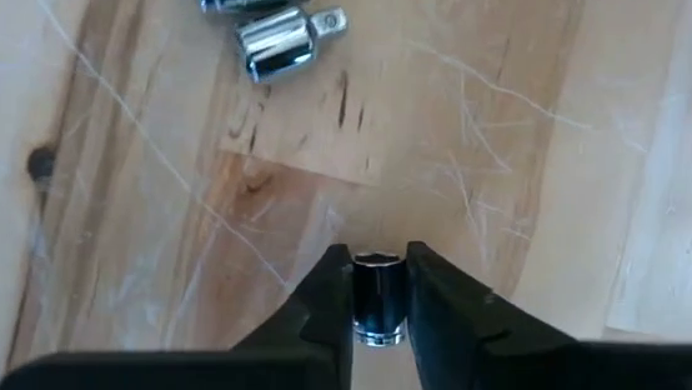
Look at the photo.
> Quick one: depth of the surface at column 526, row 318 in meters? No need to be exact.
0.07 meters
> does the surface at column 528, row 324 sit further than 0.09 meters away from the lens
Nope
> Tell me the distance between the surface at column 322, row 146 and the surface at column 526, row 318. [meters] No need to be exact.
0.06 meters
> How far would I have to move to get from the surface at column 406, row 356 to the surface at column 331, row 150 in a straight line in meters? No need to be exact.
0.06 meters
